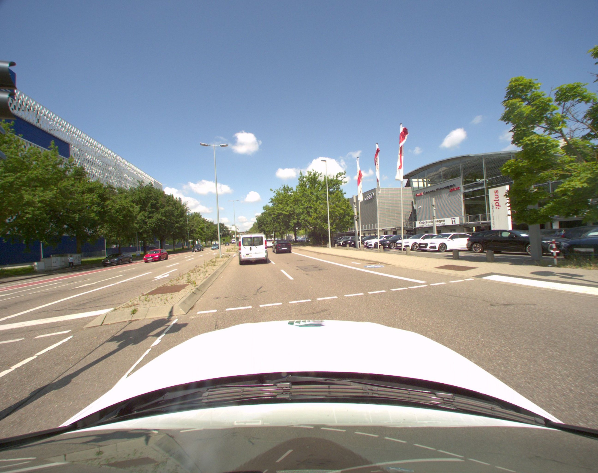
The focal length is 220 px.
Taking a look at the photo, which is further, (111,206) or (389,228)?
(389,228)

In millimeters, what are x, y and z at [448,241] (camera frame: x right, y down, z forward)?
(10243, 460, 15733)

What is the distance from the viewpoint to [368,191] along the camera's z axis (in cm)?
5413

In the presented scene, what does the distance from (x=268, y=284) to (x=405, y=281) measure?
449 centimetres

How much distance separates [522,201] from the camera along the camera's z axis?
841 centimetres

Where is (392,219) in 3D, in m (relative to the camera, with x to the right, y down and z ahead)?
(20.59, -3.60, 51.63)

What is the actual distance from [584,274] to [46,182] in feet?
120

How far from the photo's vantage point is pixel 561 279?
6.04m

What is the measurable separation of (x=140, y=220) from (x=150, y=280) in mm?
37567

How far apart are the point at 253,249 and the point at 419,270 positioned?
9281 mm

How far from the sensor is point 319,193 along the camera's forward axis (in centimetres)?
3507

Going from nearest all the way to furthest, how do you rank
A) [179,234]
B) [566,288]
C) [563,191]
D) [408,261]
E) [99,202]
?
[566,288] < [563,191] < [408,261] < [99,202] < [179,234]

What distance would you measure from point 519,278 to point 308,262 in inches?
387

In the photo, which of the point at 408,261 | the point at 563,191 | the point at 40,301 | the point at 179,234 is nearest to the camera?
the point at 563,191

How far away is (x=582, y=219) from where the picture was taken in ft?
23.1

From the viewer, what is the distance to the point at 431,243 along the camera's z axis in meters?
15.8

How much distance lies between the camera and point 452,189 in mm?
32013

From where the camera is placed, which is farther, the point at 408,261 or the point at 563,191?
the point at 408,261

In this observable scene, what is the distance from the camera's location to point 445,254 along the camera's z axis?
13585mm

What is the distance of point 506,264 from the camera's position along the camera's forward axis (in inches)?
332

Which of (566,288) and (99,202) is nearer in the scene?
(566,288)

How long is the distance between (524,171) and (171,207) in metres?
60.1

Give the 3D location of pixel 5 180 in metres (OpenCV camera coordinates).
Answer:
(-22.95, -4.20, 17.27)
